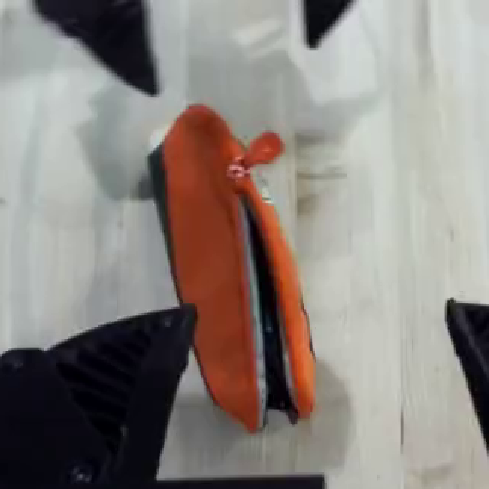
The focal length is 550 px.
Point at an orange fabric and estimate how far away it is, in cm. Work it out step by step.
Location: (200, 146)
Opposite edges: (212, 111), (259, 422)
Span in the image = sqrt((259 - 212)^2 + (422 - 111)^2) = 315 px
True span: about 21.0 cm
Distance = focal length * true span / span in the image = 550 * 21.0 / 315 = 36.7 cm
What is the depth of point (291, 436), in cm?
43.6
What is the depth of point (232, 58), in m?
0.47
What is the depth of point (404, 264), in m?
0.49
